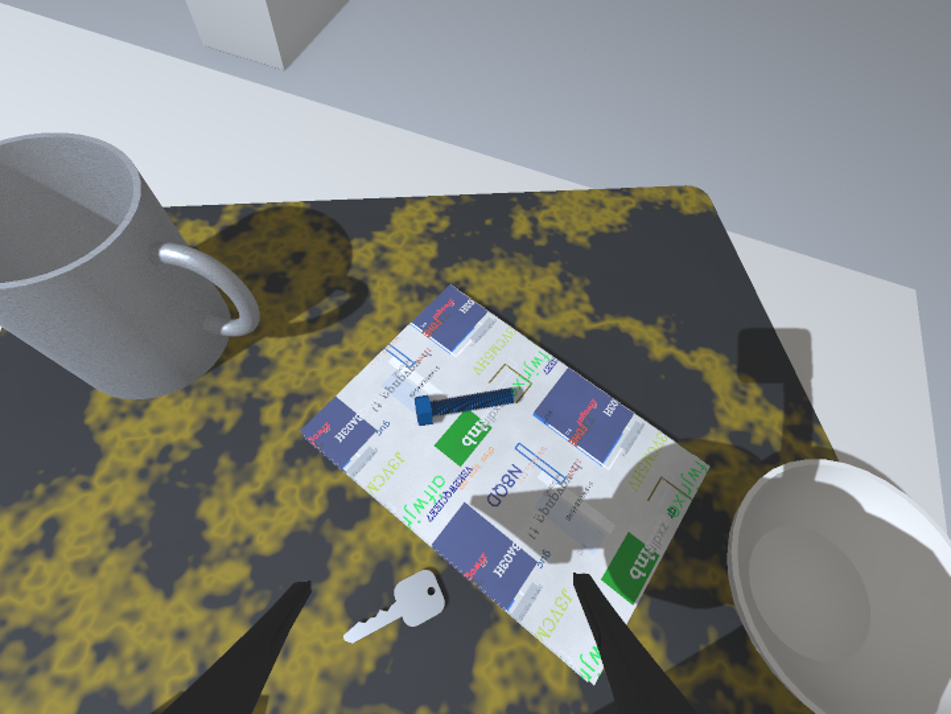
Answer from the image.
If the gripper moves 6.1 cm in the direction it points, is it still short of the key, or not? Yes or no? Yes
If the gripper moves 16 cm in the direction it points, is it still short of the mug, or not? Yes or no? No
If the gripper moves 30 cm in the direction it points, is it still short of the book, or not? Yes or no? No
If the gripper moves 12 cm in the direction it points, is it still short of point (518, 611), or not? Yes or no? No
